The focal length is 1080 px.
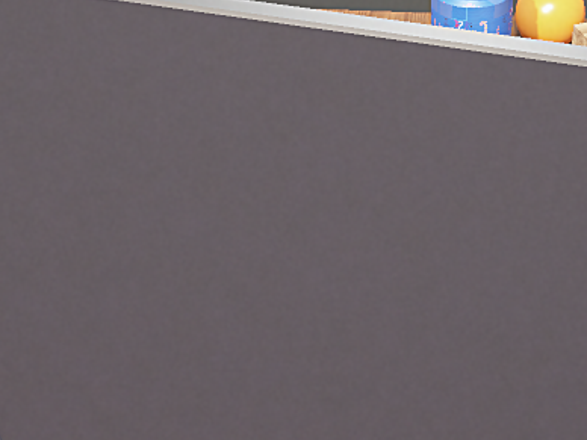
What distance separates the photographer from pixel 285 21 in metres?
0.259

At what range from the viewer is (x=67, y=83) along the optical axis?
29.8 centimetres

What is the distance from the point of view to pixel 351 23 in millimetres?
255

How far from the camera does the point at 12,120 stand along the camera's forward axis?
12.39 inches

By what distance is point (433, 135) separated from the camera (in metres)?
0.261

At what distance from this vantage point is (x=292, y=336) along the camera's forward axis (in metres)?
0.325

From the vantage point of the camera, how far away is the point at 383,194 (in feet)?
0.913
